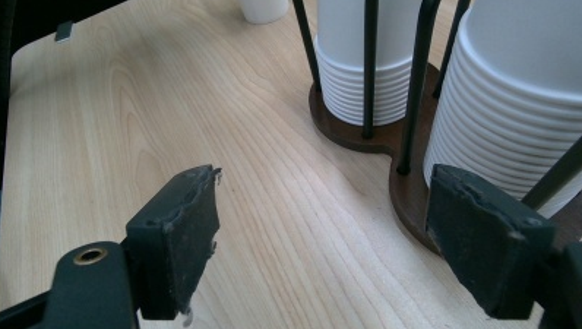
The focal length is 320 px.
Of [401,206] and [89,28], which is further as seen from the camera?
[89,28]

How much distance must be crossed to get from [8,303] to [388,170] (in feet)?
0.90

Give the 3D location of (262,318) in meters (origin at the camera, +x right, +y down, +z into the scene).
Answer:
(-0.016, 0.087, 0.179)

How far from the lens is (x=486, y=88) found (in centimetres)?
11.4

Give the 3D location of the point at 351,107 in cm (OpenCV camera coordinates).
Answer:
(4.2, -3.9, 21.9)

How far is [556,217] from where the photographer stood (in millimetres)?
168

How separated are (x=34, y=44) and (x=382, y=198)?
1.691 ft

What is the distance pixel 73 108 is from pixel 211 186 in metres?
0.33

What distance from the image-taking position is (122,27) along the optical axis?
0.43 metres

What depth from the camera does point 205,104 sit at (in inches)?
11.73

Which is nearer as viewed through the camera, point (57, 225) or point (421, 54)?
point (421, 54)

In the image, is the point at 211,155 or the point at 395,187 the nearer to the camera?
the point at 395,187

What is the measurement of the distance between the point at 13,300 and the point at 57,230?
2.02 inches

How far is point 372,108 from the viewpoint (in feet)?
0.66

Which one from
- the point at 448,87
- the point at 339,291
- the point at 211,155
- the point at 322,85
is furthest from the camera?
the point at 211,155

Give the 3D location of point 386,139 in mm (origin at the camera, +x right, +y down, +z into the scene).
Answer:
(67, -17, 220)

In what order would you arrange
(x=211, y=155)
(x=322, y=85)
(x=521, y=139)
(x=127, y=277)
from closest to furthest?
(x=127, y=277)
(x=521, y=139)
(x=322, y=85)
(x=211, y=155)

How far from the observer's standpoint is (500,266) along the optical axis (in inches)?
2.61

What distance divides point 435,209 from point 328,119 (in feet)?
0.52

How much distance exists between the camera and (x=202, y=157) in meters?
0.26

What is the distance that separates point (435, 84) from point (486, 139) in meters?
0.13

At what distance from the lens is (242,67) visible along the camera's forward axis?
32.1 centimetres

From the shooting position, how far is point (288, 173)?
0.23m
